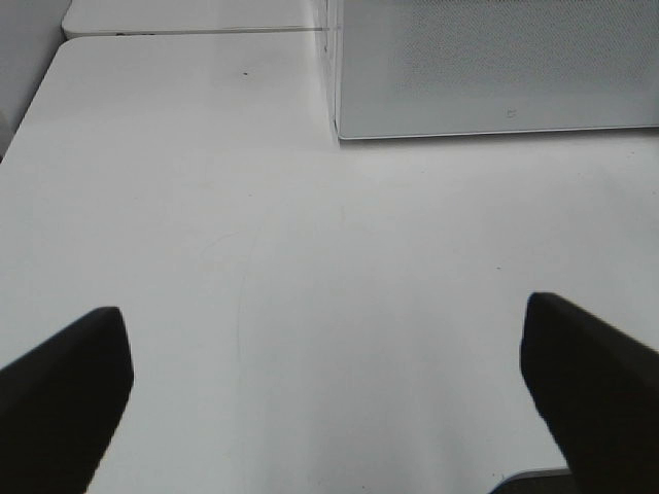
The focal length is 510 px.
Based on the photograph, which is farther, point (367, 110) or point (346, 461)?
point (367, 110)

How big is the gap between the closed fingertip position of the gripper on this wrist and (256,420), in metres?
0.255

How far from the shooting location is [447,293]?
16.37 inches

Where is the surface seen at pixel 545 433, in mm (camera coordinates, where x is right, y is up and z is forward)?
(145, -140, 342)

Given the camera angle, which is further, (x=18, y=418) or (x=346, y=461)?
(x=346, y=461)

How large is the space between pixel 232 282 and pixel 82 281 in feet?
0.410

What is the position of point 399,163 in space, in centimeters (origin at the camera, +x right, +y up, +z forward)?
(7.3, 6.3, 52.1)

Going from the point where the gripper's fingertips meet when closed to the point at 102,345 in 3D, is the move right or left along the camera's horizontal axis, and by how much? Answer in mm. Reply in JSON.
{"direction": "left", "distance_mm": 47}

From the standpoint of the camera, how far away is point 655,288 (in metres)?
0.416

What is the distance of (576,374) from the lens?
0.100m

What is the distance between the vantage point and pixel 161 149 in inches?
21.34

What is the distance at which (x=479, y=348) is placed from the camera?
38.4 centimetres

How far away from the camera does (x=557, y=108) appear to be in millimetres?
516

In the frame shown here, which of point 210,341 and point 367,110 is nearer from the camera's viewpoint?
point 210,341

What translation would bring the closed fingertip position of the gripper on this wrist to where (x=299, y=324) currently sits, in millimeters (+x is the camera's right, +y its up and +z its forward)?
(-22, -47, 278)

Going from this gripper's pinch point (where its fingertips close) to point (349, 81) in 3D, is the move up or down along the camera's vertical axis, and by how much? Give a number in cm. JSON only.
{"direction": "up", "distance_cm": 16.6}

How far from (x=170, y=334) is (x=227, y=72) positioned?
14.60 inches

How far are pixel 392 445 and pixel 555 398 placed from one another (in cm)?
25.4

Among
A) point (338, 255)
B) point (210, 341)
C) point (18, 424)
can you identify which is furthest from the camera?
point (338, 255)

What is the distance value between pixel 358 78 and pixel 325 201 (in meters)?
0.118

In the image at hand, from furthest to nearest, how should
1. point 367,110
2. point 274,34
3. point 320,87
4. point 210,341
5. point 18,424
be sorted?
1. point 274,34
2. point 320,87
3. point 367,110
4. point 210,341
5. point 18,424

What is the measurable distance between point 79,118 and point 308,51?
292 mm

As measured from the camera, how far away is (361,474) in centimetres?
32.6

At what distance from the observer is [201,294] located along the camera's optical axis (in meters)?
0.418

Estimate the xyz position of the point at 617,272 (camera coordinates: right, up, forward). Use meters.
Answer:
(0.241, -0.040, 0.427)

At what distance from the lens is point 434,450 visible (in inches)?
13.22

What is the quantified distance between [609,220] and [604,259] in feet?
0.160
